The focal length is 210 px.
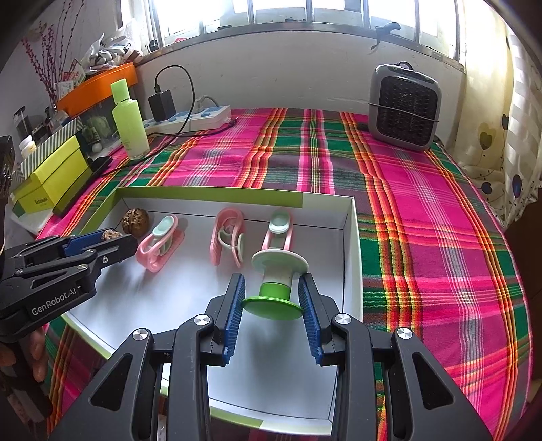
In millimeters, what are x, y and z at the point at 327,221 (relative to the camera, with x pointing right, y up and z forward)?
(46, 5, 162)

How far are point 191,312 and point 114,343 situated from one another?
7.5cm

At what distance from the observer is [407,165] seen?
23.9cm

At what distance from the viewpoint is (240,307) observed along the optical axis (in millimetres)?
100

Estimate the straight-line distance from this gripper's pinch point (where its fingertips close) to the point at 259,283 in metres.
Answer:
0.016

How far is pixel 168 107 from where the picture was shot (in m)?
0.365

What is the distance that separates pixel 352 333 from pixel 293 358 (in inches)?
2.24

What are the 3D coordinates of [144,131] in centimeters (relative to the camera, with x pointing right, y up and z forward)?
(-22.6, 17.4, 29.9)

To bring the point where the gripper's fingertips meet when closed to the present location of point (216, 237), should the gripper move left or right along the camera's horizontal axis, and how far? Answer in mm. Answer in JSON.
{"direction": "left", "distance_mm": 41}

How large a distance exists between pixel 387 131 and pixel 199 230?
301 mm

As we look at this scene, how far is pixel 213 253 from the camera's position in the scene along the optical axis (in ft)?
0.477

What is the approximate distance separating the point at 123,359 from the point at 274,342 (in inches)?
3.50

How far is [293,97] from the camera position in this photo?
457 mm

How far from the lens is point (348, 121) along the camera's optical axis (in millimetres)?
349

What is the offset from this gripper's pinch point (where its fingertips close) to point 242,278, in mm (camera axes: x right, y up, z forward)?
(-16, 8, -14)

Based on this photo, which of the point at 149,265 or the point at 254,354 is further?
the point at 149,265

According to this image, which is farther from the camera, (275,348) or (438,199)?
(438,199)

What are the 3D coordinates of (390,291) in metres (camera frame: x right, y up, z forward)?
(0.087, -0.046, 0.127)

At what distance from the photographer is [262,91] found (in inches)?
17.96

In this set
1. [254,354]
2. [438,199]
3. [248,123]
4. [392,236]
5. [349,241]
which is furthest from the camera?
[248,123]

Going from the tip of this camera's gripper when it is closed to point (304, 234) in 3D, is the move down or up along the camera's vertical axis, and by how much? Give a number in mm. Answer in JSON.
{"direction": "up", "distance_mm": 31}

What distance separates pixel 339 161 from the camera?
241mm

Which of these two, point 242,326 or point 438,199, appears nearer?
point 242,326

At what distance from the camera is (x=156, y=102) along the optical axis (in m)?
0.340

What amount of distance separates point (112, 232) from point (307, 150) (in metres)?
0.247

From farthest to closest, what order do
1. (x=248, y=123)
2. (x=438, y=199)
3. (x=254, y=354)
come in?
(x=248, y=123), (x=438, y=199), (x=254, y=354)

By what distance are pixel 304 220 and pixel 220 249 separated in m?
0.070
